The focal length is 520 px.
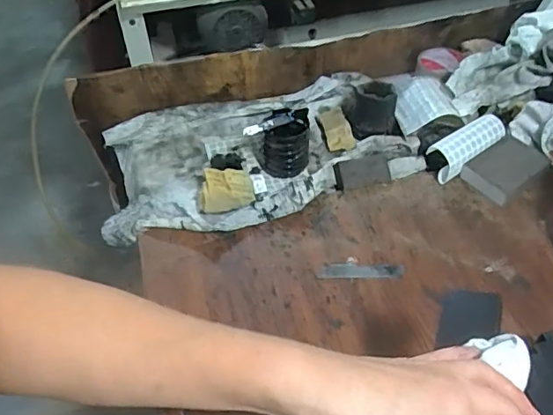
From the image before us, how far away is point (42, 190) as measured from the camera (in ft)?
6.218

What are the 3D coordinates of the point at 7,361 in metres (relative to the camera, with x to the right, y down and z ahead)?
(-0.153, 0.088, 0.299)

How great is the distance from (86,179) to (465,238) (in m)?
1.660

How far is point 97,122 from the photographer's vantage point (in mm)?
792

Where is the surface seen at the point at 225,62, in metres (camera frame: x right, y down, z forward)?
(-0.074, -0.212, 0.760)

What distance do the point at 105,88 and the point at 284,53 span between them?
0.263 metres

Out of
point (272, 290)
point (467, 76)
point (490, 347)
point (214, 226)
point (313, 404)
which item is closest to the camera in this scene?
point (313, 404)

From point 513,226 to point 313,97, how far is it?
34.1cm

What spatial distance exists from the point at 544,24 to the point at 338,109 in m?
0.327

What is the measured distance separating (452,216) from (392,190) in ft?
0.268

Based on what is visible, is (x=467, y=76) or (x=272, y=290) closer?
(x=272, y=290)

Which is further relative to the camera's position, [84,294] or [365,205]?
[365,205]

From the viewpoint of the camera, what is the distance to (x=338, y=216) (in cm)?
64.9

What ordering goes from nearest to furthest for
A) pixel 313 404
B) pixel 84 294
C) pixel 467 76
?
1. pixel 313 404
2. pixel 84 294
3. pixel 467 76

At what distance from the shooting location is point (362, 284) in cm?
58.5

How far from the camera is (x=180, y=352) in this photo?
0.295 metres

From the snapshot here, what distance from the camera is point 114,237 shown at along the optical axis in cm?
66.8

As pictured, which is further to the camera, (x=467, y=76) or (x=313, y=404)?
(x=467, y=76)

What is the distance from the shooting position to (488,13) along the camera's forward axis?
0.799 metres

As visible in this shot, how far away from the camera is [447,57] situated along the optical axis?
2.822 ft

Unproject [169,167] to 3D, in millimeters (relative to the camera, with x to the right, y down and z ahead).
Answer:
(-151, -56, 740)

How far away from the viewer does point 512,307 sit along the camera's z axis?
55.9 centimetres

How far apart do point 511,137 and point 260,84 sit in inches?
14.60
